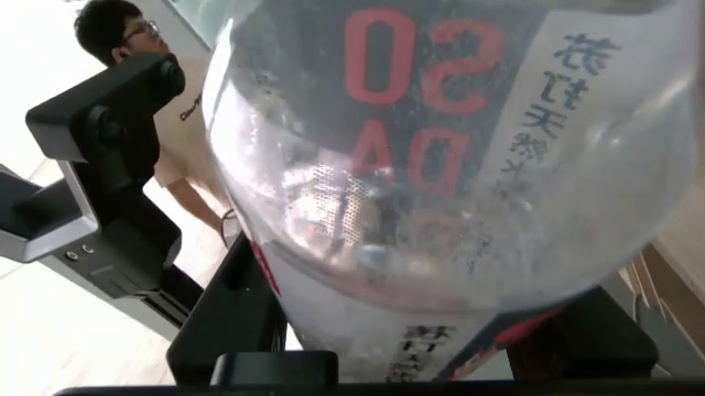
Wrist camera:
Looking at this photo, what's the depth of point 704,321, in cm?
90.7 centimeters

